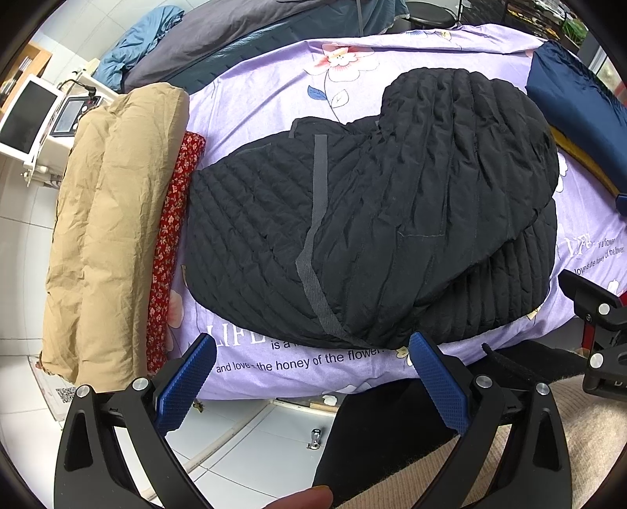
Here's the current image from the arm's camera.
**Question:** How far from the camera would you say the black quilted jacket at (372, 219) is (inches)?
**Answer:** approximately 5.9 in

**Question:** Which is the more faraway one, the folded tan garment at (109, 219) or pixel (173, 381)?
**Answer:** the folded tan garment at (109, 219)

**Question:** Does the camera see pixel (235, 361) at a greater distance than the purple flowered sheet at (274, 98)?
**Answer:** no

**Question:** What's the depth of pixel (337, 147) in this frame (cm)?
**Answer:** approximately 26.2 cm

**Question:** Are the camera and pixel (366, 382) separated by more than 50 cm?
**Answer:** no

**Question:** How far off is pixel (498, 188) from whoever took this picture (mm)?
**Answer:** approximately 108 mm

